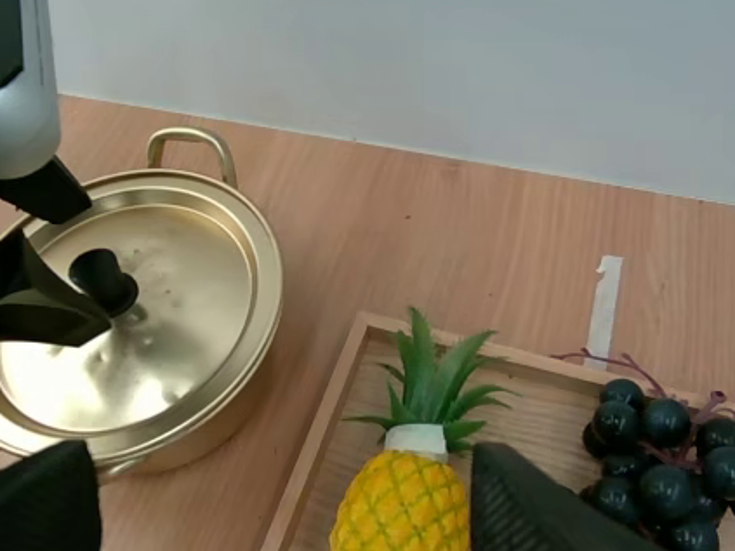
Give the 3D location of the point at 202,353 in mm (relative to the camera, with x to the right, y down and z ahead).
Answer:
(-78, 37, 315)

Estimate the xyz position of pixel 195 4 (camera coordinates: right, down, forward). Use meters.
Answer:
(-0.111, -0.175, 0.433)

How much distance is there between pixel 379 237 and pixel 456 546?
0.215 metres

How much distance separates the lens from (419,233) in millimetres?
435

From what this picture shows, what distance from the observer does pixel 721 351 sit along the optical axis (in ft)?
1.206

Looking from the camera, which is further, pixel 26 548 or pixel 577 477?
pixel 577 477

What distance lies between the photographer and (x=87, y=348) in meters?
0.318

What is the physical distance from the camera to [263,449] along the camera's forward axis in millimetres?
361

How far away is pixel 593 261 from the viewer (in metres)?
0.410

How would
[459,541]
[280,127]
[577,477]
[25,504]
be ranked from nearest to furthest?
[25,504], [459,541], [577,477], [280,127]

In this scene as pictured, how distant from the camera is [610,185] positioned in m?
0.442

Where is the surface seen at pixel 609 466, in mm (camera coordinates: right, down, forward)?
(108, 86, 301)

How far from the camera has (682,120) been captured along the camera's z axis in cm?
38.8

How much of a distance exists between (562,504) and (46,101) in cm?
17.9

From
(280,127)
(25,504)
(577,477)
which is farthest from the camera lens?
(280,127)

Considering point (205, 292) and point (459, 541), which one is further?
point (205, 292)

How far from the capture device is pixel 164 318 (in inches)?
12.75

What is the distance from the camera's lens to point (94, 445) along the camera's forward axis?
29.1 cm

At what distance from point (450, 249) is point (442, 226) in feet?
0.062

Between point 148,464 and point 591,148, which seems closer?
point 148,464

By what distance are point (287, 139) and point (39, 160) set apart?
30.4 centimetres

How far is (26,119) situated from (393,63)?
0.273 m

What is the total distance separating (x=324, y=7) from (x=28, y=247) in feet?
0.778
